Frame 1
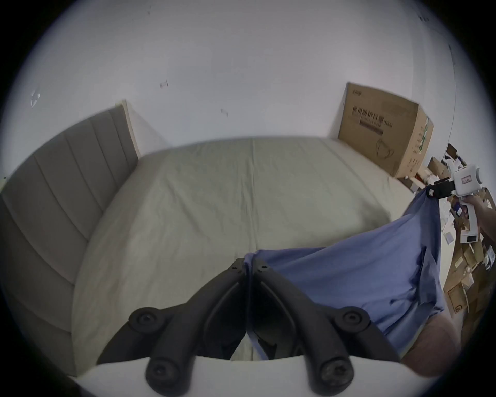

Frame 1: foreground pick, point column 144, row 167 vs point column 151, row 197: Point column 151, row 197.
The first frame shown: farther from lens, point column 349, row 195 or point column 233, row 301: Point column 349, row 195.
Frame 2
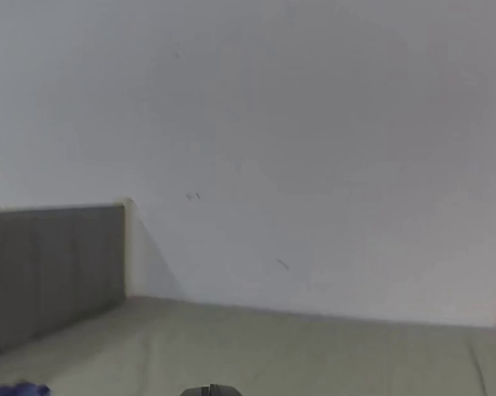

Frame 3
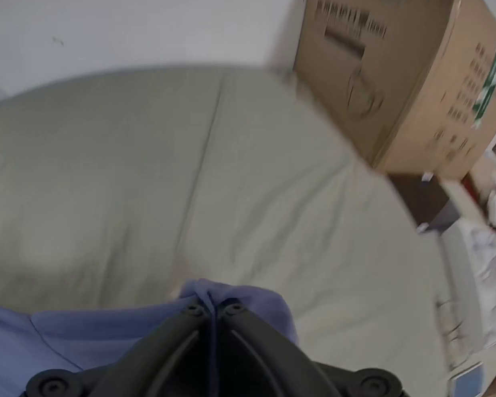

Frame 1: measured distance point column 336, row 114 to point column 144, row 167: 53.6 in.
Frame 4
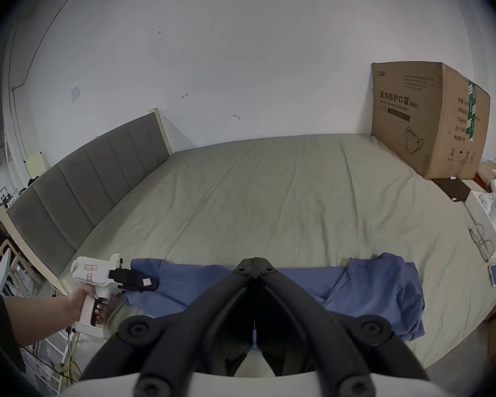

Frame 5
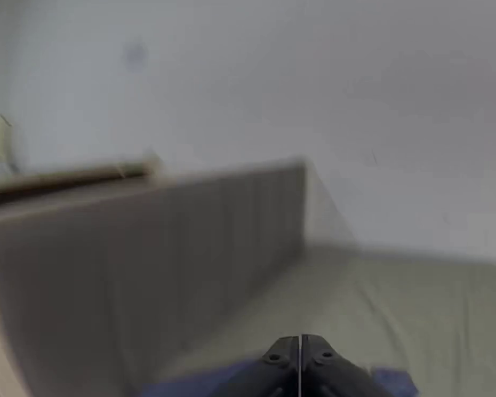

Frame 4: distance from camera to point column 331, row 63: 27.8 in.
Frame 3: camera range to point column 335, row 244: 13.3 in.
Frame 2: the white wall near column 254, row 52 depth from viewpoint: 48.5 in.
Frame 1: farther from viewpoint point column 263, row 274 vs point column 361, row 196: Point column 361, row 196.
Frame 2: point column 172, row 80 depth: 51.3 in.
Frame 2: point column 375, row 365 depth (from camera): 30.0 in.
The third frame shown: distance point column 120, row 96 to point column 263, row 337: 26.9 in.
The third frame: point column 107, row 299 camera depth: 9.0 in.
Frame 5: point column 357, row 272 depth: 37.2 in.
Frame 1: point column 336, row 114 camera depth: 35.2 in.
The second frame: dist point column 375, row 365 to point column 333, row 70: 36.3 in.
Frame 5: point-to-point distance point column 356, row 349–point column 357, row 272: 16.7 in.
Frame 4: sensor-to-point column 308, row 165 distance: 26.2 in.
